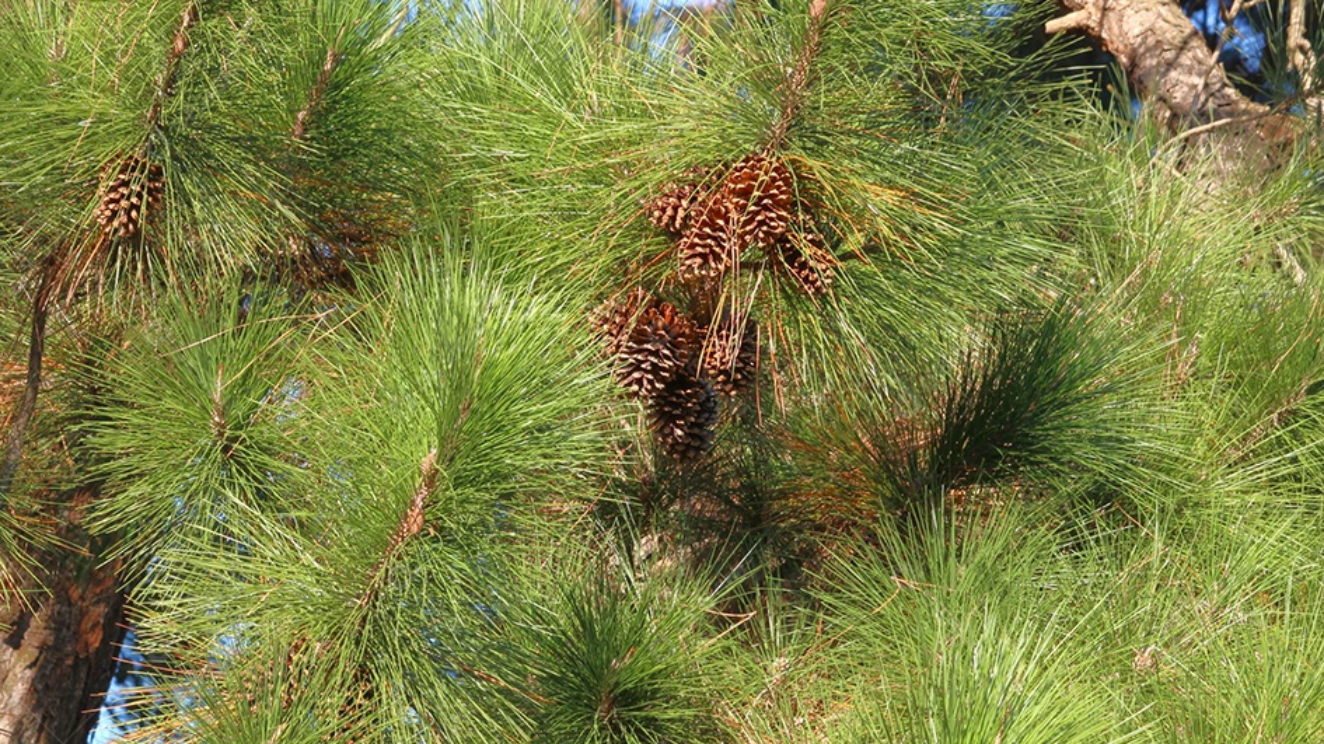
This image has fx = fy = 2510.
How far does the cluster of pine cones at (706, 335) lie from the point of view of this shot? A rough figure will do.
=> Around 170 cm.
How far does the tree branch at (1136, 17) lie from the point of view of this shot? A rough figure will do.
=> Around 241 cm.
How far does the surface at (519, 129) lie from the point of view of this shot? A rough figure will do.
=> Around 178 cm.
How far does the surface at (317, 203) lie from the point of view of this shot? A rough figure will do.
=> Around 176 cm.
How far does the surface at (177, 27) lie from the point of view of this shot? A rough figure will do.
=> Around 166 cm.
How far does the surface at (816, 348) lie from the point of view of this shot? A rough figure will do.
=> Around 167 cm.
